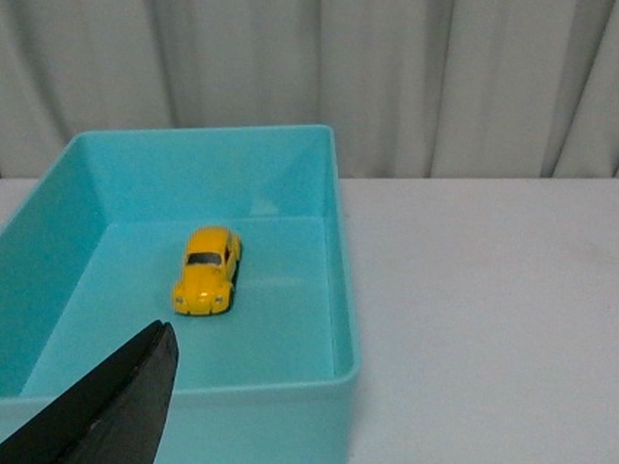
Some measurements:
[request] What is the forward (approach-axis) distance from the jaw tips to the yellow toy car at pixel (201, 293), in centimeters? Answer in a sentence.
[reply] Measured along the approach axis, the fingertips are short of the yellow toy car at pixel (201, 293) by 28.4 centimeters.
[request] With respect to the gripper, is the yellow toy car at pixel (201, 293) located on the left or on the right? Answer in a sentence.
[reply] Aligning the TCP with the yellow toy car at pixel (201, 293) requires a shift to the left.
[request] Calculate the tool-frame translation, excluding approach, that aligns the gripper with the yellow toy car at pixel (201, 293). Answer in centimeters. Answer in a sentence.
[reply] The sideways and vertical offset from the gripper's axis to the yellow toy car at pixel (201, 293) is 12.4 centimeters to the left and 22.1 centimeters down.
